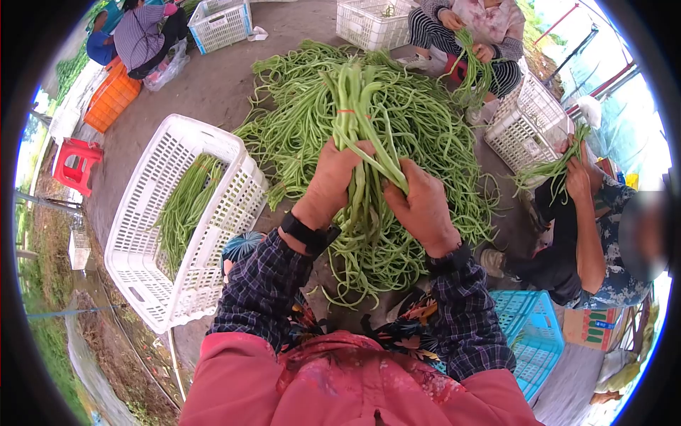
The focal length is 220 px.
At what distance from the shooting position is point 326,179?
0.262 m

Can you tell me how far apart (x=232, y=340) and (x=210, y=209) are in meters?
0.392

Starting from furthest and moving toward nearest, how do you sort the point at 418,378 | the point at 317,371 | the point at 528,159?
the point at 528,159, the point at 418,378, the point at 317,371

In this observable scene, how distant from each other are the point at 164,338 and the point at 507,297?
1.615 metres

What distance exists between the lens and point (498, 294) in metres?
0.697

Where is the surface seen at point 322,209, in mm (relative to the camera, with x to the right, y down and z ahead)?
(-27, -16, 273)

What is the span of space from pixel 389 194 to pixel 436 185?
62 mm

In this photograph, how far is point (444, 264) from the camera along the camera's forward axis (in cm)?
26.5

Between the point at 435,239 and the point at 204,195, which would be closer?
the point at 435,239

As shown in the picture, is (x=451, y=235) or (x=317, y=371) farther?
(x=451, y=235)

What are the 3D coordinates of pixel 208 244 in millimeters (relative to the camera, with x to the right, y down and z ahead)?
(-395, 66, 543)

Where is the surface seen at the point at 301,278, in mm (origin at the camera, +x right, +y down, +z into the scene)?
(-60, 78, 291)

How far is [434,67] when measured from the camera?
1058 mm

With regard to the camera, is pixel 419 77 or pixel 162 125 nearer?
pixel 162 125

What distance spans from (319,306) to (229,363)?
0.593 meters

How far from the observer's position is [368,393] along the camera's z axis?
0.739 ft

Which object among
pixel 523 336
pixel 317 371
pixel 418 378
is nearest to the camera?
pixel 317 371

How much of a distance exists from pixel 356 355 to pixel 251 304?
186mm

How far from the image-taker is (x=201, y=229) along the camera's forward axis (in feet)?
1.537

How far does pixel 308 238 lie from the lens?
0.284m

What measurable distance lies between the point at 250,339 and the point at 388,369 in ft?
0.635

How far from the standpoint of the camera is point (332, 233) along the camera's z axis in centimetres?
33.9

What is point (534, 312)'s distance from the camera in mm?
561
